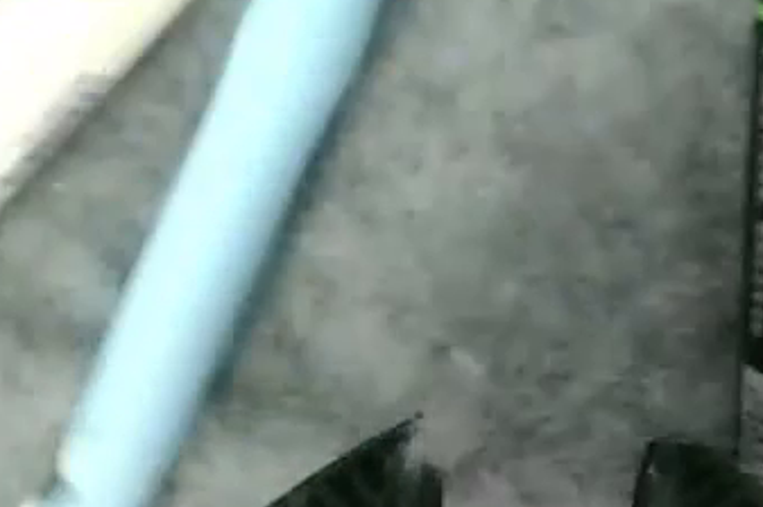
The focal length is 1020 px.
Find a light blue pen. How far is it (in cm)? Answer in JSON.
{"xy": [306, 30], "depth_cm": 9.3}
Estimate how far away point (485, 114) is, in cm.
10.3
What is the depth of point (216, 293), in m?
0.106
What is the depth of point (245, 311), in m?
0.114
